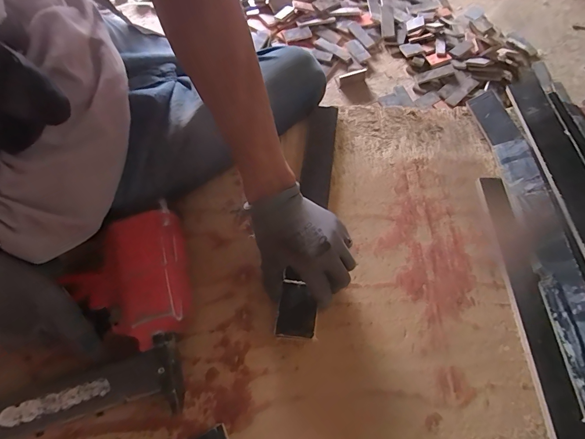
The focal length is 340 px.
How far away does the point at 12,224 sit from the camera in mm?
346

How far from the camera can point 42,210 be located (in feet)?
1.16

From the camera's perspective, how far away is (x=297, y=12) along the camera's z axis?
1725mm

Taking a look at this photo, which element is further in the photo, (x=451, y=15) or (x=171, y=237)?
(x=451, y=15)

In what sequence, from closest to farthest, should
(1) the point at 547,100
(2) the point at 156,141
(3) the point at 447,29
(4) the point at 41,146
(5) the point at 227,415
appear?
(4) the point at 41,146, (5) the point at 227,415, (2) the point at 156,141, (1) the point at 547,100, (3) the point at 447,29

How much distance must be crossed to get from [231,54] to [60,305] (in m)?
0.31

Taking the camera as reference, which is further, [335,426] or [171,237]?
[171,237]

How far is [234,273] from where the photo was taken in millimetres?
465

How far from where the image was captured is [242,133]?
368 millimetres

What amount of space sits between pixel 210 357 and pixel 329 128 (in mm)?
389

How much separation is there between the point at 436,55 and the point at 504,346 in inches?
60.36

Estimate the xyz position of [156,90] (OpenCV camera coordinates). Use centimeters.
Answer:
(-17.4, -16.8, 46.2)

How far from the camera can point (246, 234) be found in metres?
0.49

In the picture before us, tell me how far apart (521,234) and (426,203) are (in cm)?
13.5

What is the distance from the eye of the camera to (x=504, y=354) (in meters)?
0.40

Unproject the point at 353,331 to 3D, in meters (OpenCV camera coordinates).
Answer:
(0.078, 0.140, 0.424)

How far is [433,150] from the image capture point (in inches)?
21.81

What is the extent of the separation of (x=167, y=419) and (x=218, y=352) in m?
0.09

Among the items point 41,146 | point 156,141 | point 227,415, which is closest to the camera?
point 41,146

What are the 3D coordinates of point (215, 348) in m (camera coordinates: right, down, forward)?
(-0.091, 0.155, 0.424)

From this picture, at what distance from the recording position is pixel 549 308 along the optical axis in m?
0.40

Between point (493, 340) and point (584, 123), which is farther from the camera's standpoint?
point (584, 123)

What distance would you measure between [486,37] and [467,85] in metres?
0.37
